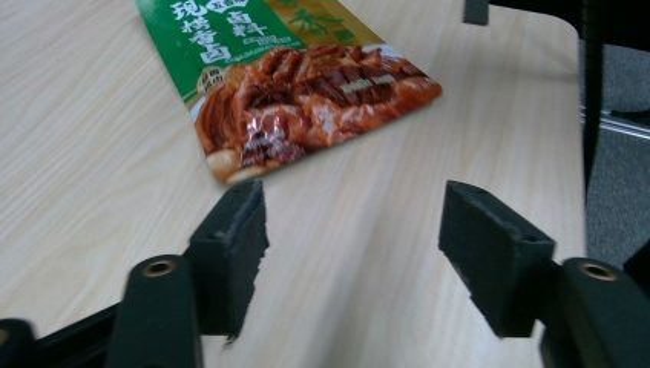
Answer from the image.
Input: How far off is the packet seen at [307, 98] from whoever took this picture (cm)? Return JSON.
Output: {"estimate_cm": 21.7}
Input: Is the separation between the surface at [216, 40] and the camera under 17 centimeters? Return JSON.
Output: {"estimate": false}
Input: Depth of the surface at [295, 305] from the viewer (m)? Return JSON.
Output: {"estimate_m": 0.156}
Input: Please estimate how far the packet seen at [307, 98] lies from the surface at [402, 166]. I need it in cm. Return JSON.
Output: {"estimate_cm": 7.5}
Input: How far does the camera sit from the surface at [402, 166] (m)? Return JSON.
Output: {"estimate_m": 0.200}
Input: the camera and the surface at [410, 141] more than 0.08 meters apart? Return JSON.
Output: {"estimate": true}
